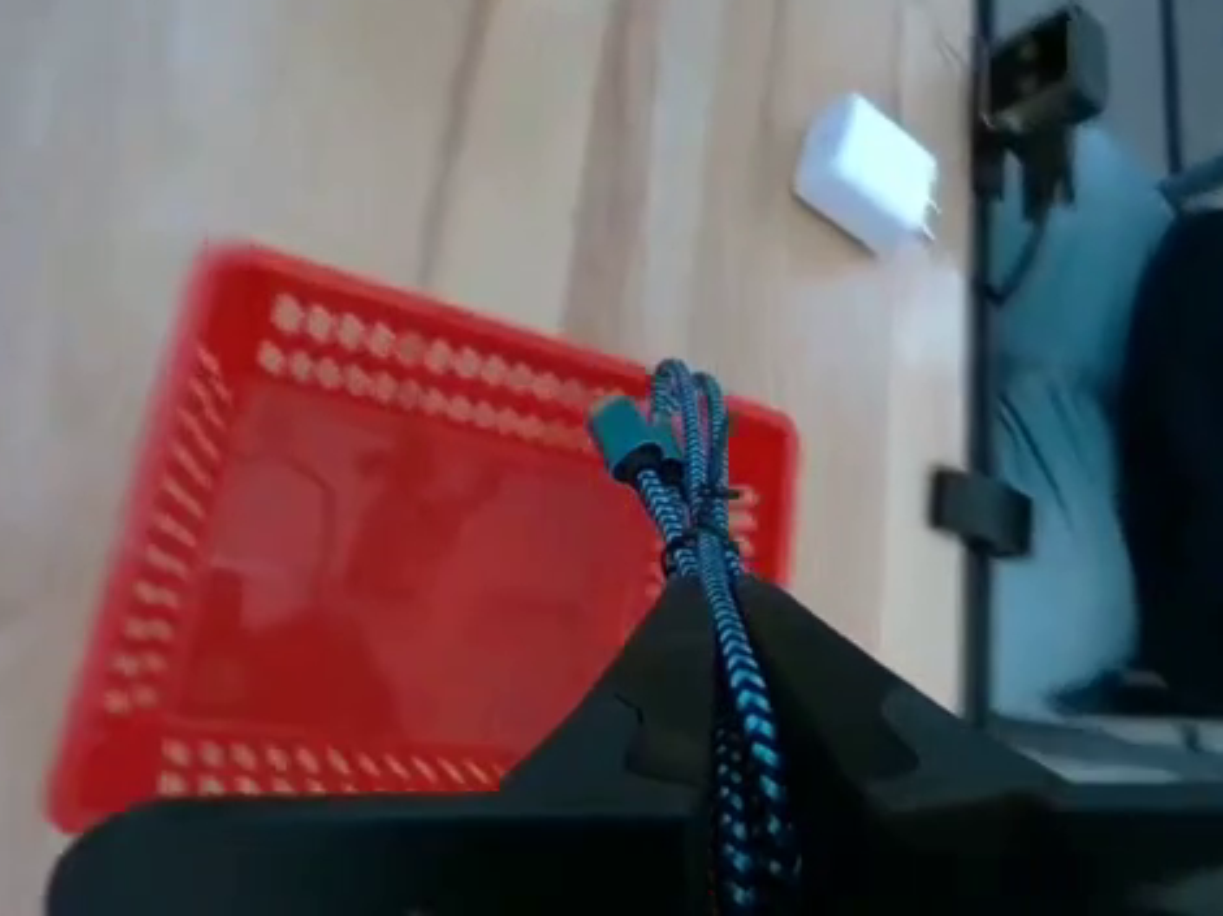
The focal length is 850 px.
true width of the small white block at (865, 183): 0.057 meters
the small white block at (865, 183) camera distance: 0.306 meters
